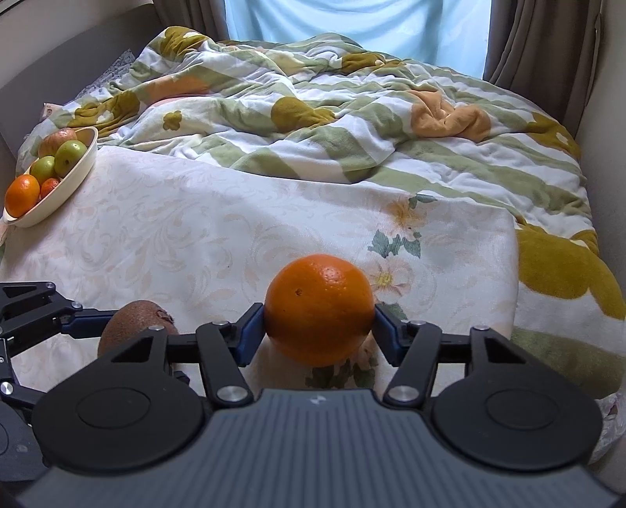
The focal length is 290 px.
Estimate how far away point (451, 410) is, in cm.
4.6
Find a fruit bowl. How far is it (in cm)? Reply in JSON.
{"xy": [88, 135], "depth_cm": 31.7}
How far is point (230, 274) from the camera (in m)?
0.191
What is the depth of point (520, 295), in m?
0.274
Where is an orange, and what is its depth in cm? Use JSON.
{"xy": [318, 311], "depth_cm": 11.7}
